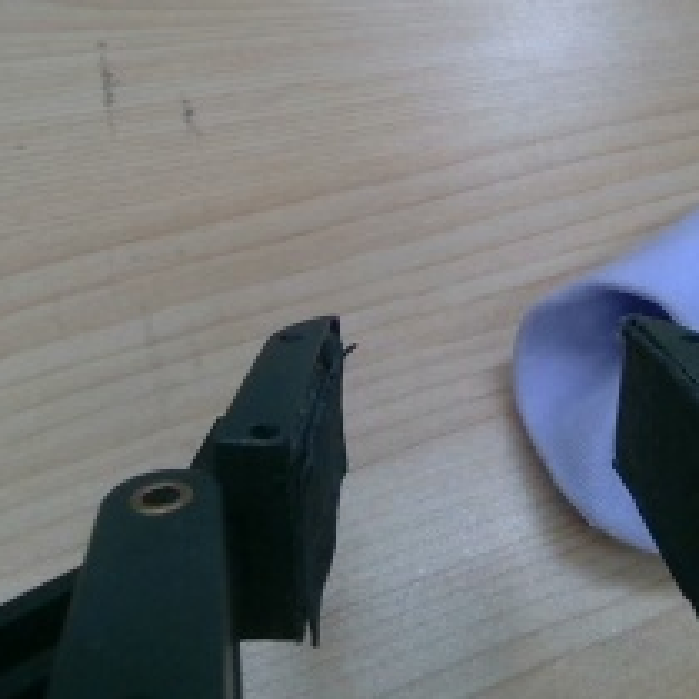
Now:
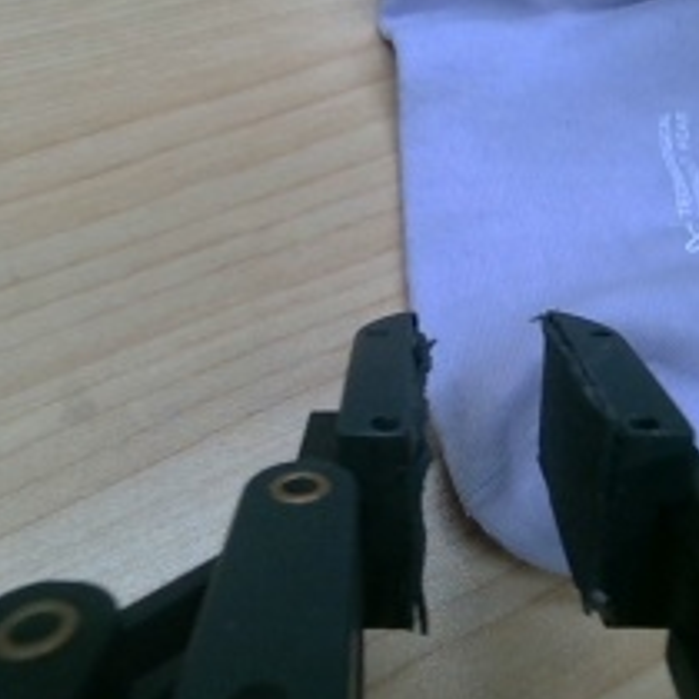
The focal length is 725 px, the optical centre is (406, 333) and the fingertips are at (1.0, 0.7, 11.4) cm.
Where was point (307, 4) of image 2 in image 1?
[465, 108]
